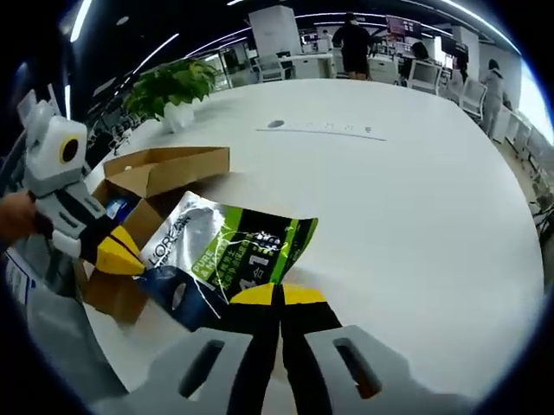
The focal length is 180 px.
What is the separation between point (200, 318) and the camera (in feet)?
0.382

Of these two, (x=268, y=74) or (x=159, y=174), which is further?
(x=268, y=74)

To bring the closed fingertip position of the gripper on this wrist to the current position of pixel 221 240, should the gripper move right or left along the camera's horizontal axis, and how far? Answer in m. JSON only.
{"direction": "left", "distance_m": 0.062}

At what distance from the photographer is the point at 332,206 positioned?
219 millimetres

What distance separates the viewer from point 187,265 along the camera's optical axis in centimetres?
14.2

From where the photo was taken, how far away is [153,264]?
0.437ft

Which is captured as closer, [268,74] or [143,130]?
[143,130]

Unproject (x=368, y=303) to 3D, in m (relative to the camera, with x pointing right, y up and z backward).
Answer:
(0.084, -0.092, -0.136)

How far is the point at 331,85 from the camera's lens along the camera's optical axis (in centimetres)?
62.1

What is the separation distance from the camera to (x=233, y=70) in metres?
4.469

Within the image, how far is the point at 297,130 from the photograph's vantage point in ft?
1.217

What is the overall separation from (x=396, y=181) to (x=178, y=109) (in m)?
0.724

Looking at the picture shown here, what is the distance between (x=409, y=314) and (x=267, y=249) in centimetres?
15.0

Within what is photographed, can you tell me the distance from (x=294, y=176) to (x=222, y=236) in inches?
5.95

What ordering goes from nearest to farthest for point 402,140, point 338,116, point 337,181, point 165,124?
point 337,181
point 402,140
point 338,116
point 165,124

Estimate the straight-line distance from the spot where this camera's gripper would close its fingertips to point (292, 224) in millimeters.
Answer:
43

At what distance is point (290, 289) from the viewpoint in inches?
3.65

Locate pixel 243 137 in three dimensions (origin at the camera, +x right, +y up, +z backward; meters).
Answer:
(-0.078, 0.154, -0.398)

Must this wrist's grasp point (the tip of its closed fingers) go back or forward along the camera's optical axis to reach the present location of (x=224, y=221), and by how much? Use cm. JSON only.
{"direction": "forward", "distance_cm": 4.1}

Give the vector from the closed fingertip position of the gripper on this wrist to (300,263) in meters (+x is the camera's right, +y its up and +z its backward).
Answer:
(0.013, -0.005, -0.052)

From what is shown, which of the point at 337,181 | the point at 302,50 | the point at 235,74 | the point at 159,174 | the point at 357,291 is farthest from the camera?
the point at 235,74

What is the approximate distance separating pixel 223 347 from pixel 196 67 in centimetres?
75.2

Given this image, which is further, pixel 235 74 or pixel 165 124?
pixel 235 74

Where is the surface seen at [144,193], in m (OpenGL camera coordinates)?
(-0.159, 0.013, -0.175)

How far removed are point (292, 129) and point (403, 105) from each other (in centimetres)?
38.7

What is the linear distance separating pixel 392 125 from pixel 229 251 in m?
0.415

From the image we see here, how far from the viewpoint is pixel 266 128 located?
40.9 cm
